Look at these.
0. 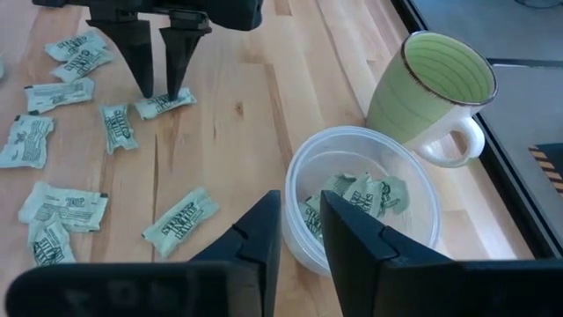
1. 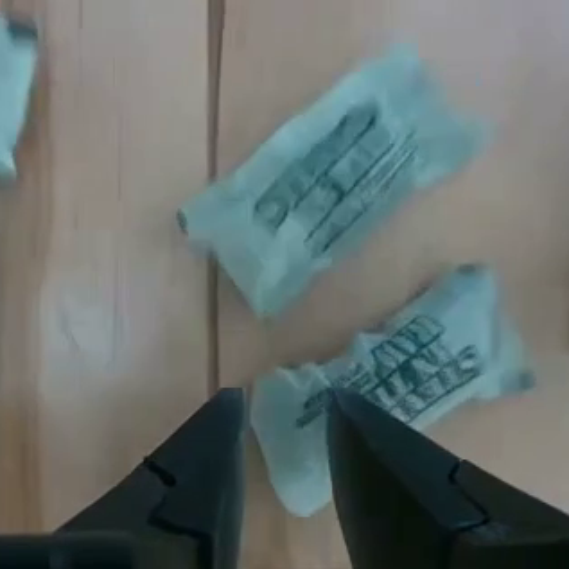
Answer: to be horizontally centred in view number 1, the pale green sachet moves left.
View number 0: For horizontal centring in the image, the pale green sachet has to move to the right.
